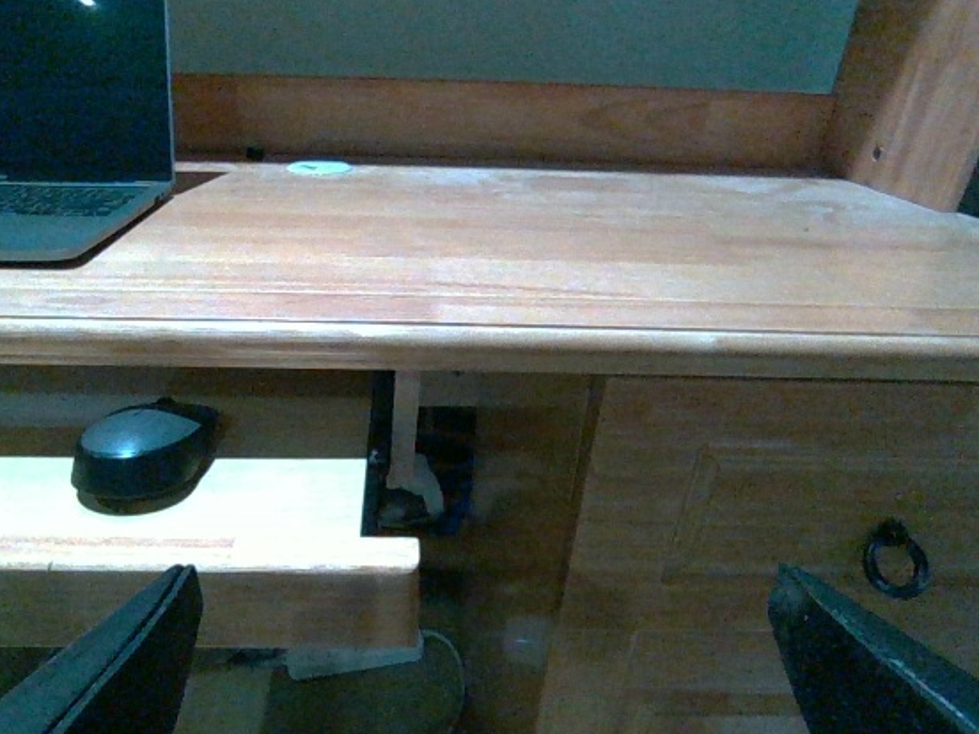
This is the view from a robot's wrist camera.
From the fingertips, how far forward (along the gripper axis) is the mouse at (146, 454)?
207 mm forward.
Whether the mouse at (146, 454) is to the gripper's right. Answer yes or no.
No
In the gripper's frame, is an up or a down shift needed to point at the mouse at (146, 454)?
Down.
